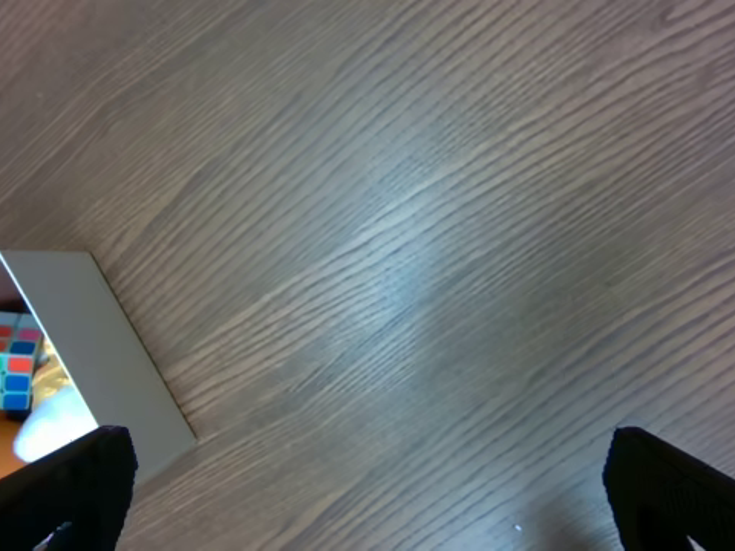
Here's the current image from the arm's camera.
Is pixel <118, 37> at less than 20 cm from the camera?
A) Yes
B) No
B
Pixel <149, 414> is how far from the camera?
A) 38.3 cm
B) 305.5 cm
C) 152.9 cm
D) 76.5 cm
A
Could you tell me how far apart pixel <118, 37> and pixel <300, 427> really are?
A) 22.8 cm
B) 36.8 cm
B
